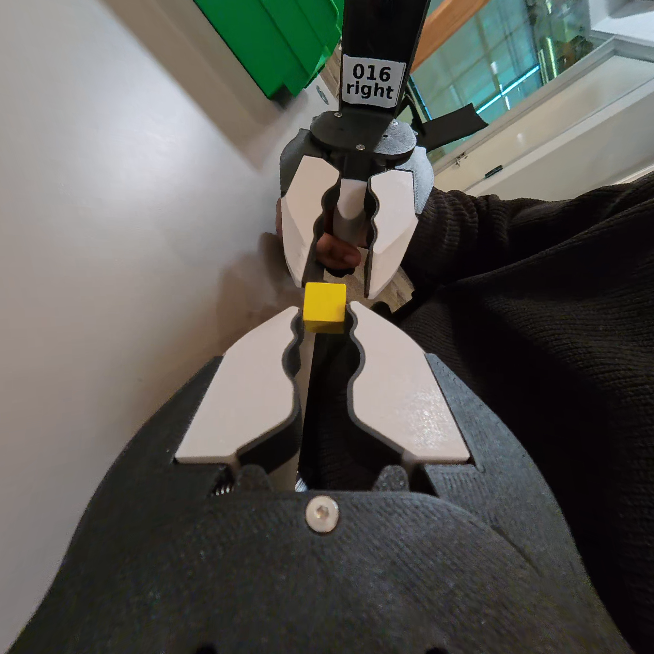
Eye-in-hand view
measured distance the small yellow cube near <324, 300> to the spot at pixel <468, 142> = 4259 mm
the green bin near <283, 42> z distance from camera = 271 mm
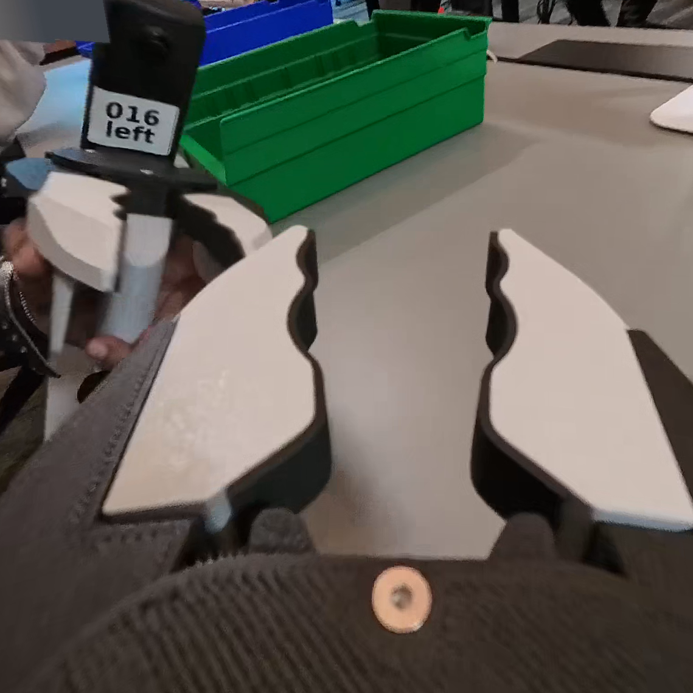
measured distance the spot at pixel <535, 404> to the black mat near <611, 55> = 674 mm
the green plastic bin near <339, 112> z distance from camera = 393 mm
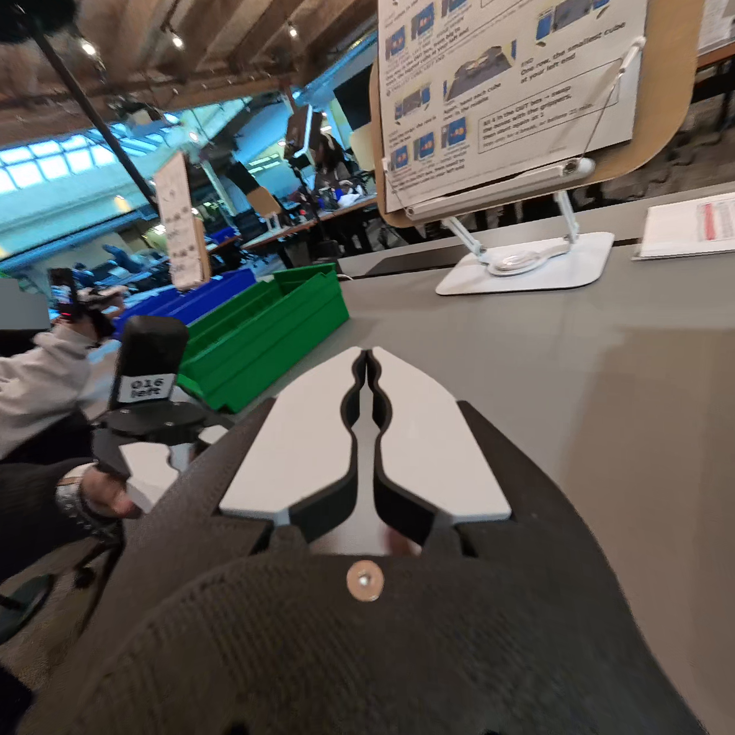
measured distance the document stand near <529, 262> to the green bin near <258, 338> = 415 mm
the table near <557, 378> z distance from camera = 285 mm
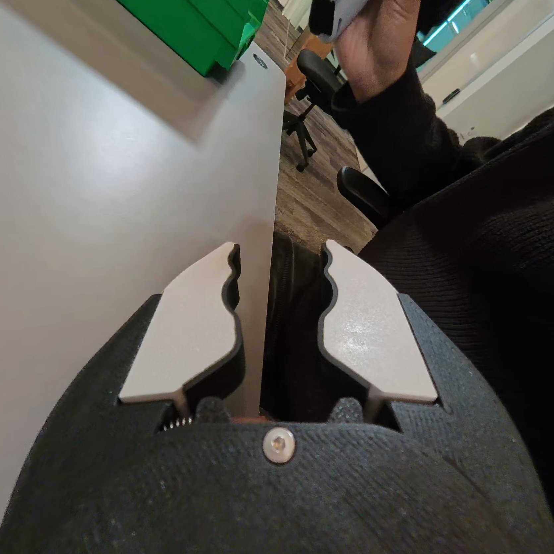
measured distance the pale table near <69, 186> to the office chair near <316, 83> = 1987 mm
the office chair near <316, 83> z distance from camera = 1674 mm
